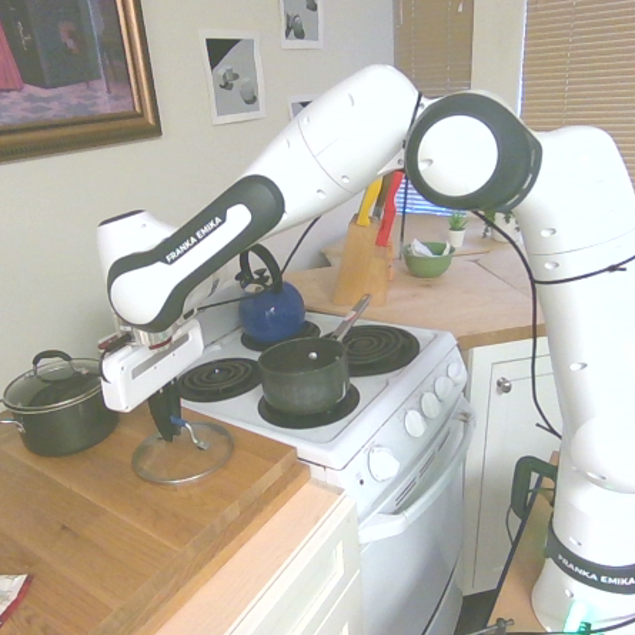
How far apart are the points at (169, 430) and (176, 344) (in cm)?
13.3
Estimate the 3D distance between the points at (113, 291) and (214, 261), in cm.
13.4
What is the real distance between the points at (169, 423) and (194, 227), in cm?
36.7
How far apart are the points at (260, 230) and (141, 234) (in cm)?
21.8
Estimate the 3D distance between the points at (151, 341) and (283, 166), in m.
0.331
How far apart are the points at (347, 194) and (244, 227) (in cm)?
12.2
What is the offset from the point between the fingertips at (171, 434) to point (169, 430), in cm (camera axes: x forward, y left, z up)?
-2.0, 0.0, 1.0
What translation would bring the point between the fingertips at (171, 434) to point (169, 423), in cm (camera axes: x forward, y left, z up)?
-2.5, -0.1, 2.2
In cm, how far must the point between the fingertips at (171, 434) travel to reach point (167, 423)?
3.6
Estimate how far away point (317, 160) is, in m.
0.608
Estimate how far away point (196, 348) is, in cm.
92.3
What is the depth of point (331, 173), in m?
0.615
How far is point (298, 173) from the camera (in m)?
0.615
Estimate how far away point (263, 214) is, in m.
0.614
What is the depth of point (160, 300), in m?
0.665
